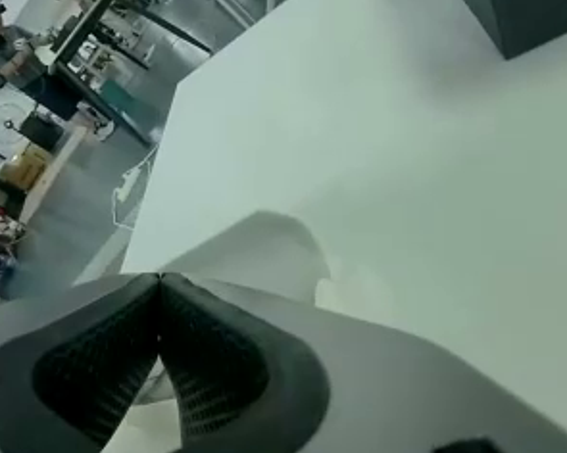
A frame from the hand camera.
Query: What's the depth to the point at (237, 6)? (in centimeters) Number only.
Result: 98.9
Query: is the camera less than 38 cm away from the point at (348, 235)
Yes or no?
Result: yes
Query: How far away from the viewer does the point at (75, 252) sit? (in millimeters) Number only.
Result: 1595
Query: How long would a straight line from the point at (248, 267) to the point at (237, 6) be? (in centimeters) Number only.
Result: 120.6
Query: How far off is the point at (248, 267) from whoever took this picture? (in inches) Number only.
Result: 8.5
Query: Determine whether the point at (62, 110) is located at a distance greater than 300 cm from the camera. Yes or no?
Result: no
